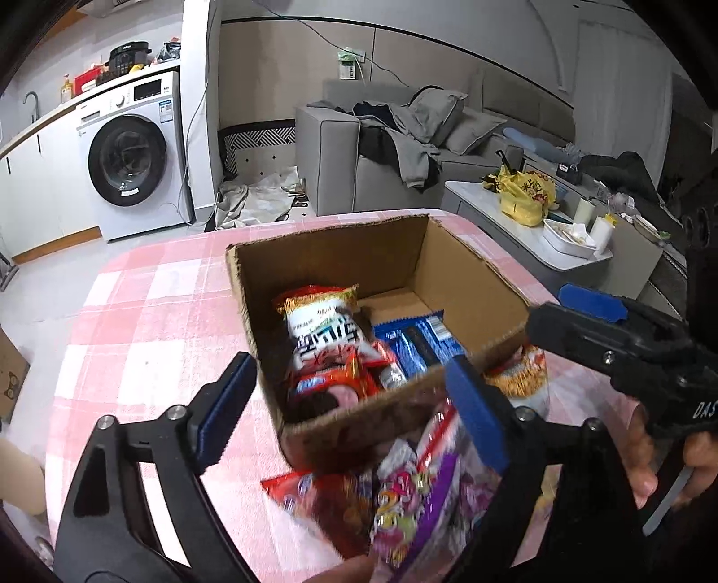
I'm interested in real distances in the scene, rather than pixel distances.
| range pixel (479, 197) to pixel (290, 109) | 2.01 metres |
| d(pixel (248, 290), pixel (245, 188)) | 2.20 metres |
| pixel (242, 154) z-depth | 2.32 metres |
| range to pixel (301, 394) | 0.24 metres |
| depth of pixel (248, 290) | 0.31 metres |
| pixel (290, 109) z-depth | 2.24 metres |
| nearer the camera, pixel (245, 188) or pixel (479, 197) | pixel (479, 197) |
